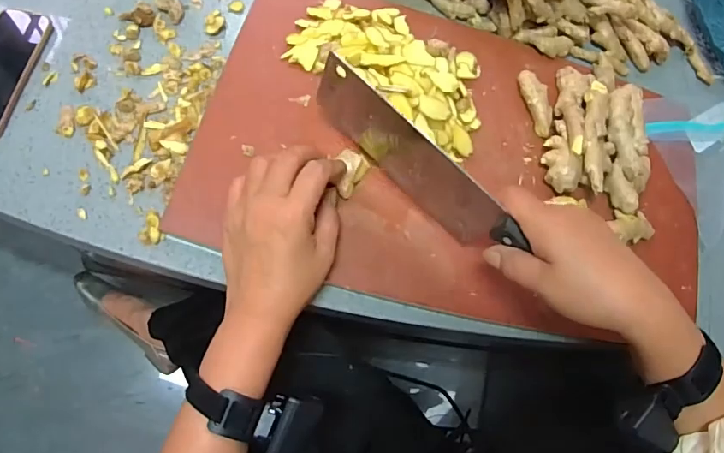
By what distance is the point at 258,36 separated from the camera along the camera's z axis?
1.571ft

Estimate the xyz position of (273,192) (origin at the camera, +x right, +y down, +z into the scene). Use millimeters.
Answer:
(-65, -25, 383)

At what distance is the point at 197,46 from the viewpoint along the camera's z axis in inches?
18.67

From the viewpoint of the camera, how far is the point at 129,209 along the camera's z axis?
1.395 feet

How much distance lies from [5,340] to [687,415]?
1338mm

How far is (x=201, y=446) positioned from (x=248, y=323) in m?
0.103

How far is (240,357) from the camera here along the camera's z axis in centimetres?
37.6

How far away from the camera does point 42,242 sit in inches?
43.74

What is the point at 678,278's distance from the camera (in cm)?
48.4

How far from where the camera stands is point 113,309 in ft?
2.878

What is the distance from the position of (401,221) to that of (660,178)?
305 mm

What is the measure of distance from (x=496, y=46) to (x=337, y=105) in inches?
8.54

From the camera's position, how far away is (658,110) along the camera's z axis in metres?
0.556

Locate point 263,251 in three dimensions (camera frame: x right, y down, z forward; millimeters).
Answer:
(-71, 19, 382)

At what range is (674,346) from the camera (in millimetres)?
313

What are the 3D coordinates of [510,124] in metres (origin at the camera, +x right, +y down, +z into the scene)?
(0.148, -0.096, 0.500)
